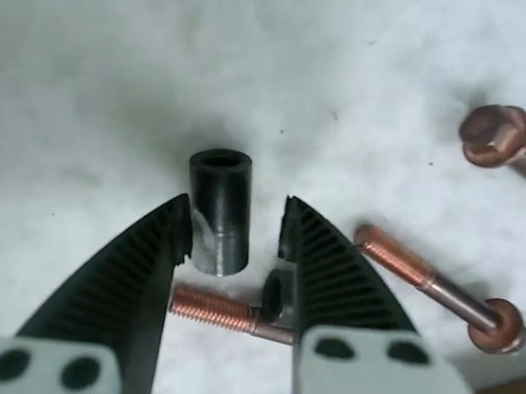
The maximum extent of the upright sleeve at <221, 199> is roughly 0.040m.
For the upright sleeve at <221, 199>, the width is 0.018m.
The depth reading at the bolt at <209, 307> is 0.156m.
